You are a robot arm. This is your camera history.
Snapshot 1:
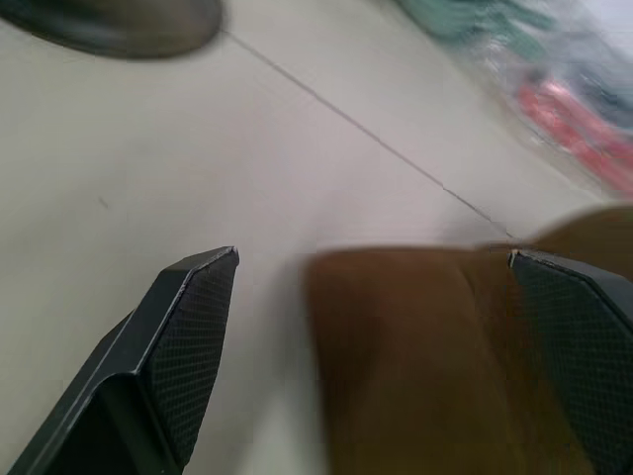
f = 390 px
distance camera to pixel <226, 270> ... 9.4 cm
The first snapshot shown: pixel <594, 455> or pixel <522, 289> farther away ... pixel <522, 289>
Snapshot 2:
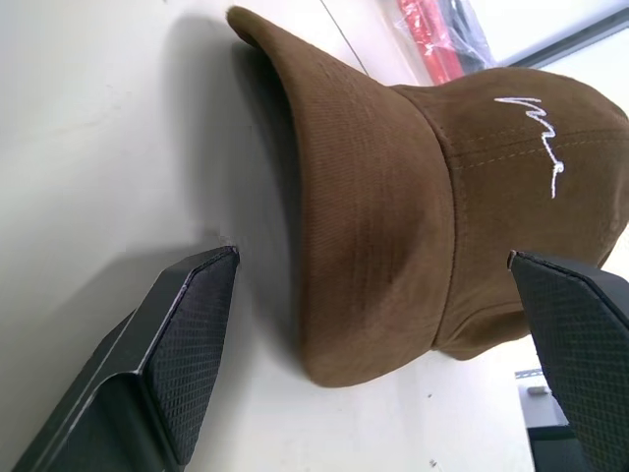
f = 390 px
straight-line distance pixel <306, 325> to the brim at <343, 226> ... 2.9 cm
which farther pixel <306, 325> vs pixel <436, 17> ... pixel <436, 17>
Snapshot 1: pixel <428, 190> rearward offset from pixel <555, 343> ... 21.2 cm
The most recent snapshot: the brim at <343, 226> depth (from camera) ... 10.4 cm
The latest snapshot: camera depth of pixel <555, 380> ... 8.2 cm
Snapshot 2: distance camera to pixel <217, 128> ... 11.4 cm
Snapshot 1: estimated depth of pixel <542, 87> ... 41.1 cm
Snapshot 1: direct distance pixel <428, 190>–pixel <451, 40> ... 22.5 cm
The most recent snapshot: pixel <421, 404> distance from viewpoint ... 18.5 cm
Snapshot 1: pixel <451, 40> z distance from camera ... 41.8 cm
